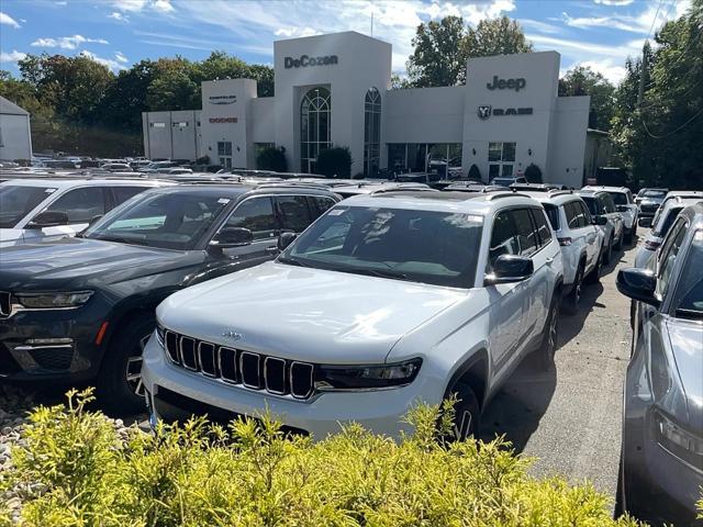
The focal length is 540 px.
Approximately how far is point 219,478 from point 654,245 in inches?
305

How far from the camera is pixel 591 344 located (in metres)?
6.93

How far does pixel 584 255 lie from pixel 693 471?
7.06 meters

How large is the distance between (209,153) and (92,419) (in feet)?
158

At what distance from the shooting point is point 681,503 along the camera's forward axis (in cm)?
230

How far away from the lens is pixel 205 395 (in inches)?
122

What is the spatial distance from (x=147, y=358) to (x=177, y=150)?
54326 mm

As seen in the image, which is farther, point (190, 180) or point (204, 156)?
point (204, 156)

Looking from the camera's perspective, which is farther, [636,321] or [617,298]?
[617,298]

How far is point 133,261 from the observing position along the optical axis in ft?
15.2

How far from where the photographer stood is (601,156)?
42.1m

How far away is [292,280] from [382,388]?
52.4 inches

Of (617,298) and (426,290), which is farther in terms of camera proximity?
(617,298)

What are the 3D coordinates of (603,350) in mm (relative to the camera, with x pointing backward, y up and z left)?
(-6633, -1073, -3098)

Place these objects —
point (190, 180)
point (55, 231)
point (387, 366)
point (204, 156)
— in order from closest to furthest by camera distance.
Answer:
point (387, 366)
point (55, 231)
point (190, 180)
point (204, 156)

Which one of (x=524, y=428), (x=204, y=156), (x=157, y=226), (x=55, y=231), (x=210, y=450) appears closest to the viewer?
(x=210, y=450)

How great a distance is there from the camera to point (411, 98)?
38.3 m

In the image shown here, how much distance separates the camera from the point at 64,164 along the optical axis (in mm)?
32312

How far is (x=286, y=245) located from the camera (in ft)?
16.8

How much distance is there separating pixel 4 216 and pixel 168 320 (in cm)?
554

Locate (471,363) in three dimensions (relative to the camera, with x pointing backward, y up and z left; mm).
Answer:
(-3246, -605, -723)

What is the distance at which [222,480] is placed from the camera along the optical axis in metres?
1.60

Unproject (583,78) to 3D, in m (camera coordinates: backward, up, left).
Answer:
(-77.62, 26.62, -33.42)
